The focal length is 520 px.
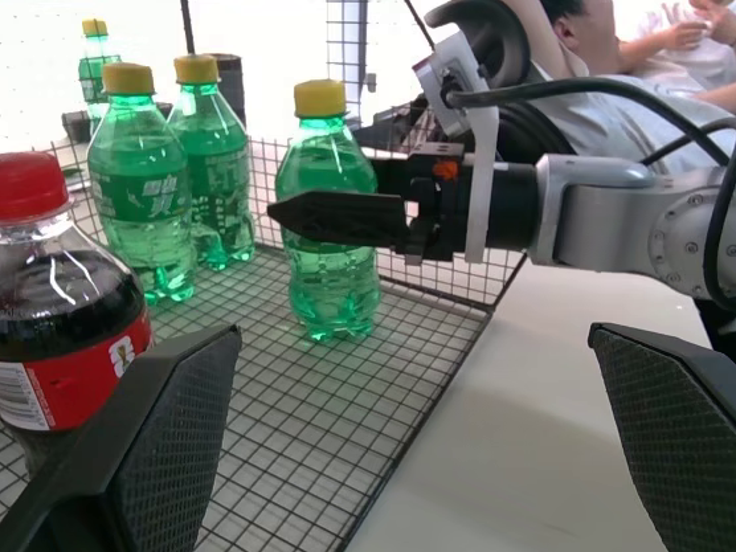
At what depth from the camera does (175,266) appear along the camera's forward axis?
364mm

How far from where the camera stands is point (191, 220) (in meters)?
0.373

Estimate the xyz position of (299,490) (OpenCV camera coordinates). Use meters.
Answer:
(-0.033, 0.106, 0.253)

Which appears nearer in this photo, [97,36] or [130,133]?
[130,133]

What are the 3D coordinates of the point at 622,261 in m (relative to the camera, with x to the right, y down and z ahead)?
(0.127, -0.007, 0.260)

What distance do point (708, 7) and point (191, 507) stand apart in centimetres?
138.7

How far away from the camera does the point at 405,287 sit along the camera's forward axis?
1.382ft

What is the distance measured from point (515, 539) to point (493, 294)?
209 mm

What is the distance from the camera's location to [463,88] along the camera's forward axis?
25.2 centimetres

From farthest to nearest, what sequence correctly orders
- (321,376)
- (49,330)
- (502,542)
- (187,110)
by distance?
(187,110), (321,376), (502,542), (49,330)

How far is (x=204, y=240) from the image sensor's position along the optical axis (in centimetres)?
41.2

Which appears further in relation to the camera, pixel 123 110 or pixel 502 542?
pixel 123 110

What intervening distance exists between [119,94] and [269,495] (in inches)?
10.30

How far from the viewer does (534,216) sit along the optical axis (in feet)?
0.878

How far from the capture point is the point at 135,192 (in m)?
0.332

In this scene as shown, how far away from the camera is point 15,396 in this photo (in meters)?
0.190

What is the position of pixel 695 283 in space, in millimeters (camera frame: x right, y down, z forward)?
(154, 4, 243)

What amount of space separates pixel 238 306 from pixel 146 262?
0.074 meters

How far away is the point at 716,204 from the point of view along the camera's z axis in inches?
8.78

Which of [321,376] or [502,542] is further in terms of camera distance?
[321,376]

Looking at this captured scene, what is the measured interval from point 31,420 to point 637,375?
208 mm

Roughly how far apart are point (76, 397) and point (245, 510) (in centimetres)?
9.7

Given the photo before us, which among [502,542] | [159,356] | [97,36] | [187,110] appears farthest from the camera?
[97,36]
